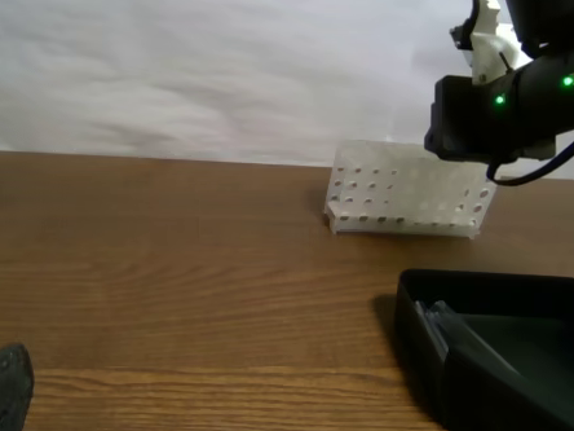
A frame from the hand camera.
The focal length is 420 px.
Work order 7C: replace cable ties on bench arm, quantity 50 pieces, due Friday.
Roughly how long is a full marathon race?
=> A marathon is about 42.2 kilometres long.
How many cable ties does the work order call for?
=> 50 pieces
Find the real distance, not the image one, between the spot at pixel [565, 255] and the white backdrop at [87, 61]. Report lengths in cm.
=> ~63.8 cm
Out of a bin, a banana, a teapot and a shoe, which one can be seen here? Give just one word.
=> Bin
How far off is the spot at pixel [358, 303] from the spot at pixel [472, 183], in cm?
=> ~20.9 cm
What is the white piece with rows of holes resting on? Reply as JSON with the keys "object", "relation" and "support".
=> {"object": "white piece with holes", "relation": "on", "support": "brown wooden surface"}
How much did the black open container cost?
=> I can't tell its price from a photo.
